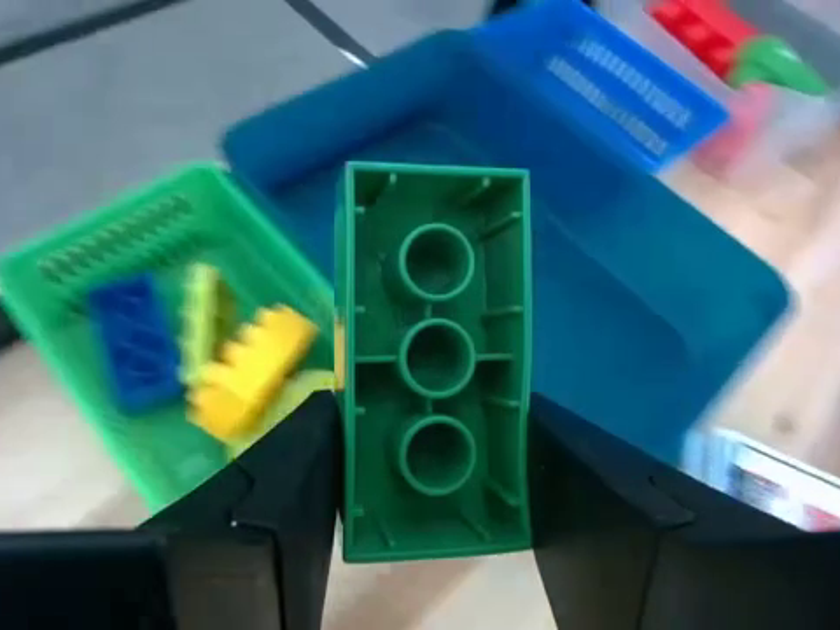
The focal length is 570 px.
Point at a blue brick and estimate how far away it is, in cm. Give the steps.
Position in the image: (125, 305)
Endpoints: (105, 353), (173, 334)
Span in pixels = √((173 − 105)² + (353 − 334)²) = 71 px
Real span ≈ 3.1 cm
Depth = focal length × real span ÷ span in pixels = 570 × 3.1 ÷ 71 = 24.9 cm
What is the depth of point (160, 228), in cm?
29.0
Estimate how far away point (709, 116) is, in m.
0.376
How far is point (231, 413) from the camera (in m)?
0.238
